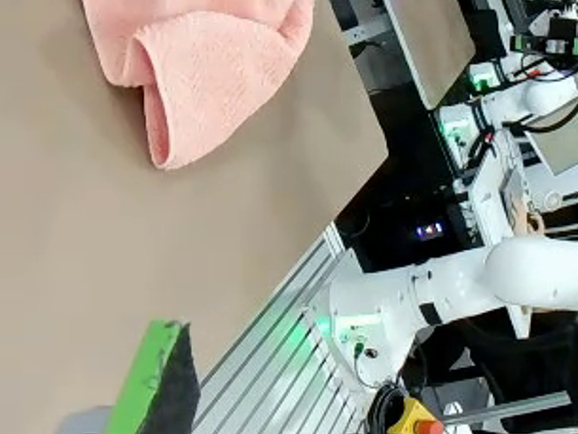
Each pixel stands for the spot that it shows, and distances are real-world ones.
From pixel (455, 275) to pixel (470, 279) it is 0.026 m.
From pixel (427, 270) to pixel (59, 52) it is 0.728 m.
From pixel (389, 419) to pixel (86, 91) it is 0.880 m.
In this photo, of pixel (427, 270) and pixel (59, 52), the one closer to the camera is pixel (59, 52).
